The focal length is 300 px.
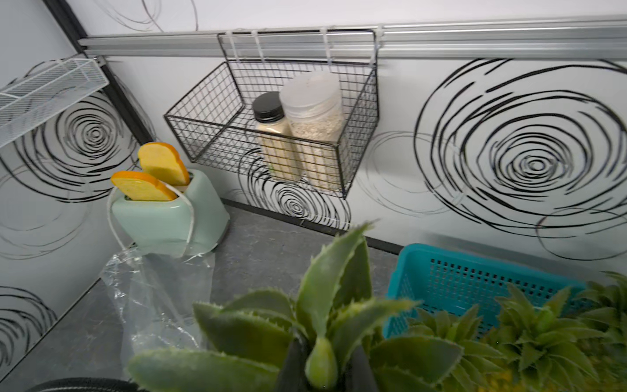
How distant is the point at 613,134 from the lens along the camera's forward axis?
0.343m

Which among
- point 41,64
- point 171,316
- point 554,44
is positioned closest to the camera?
point 554,44

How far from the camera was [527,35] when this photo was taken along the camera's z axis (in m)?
0.296

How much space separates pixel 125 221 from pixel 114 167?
0.209 metres

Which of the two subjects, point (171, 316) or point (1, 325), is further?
point (1, 325)

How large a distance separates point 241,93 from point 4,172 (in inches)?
20.36

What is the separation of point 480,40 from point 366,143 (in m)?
0.175

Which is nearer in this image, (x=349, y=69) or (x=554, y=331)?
(x=554, y=331)

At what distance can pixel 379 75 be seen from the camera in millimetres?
425

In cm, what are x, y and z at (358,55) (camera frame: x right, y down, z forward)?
(6.1, -17.6, 38.4)

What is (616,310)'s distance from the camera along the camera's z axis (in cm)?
32.4

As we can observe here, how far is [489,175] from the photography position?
45.6 centimetres

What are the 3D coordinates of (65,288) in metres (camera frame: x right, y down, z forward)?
(-0.603, 0.208, 0.747)

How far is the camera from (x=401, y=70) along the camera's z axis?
406mm

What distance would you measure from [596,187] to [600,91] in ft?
0.459

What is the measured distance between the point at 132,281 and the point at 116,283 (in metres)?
0.048

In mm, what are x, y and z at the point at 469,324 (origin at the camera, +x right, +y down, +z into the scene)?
(170, 129, 319)

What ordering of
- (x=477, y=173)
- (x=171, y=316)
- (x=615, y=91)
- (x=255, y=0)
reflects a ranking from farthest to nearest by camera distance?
(x=171, y=316) → (x=477, y=173) → (x=255, y=0) → (x=615, y=91)

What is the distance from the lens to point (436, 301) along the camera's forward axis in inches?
21.55

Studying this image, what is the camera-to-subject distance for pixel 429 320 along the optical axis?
0.346 m

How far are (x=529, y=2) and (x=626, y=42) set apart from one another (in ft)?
0.310

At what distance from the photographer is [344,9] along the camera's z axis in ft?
1.240
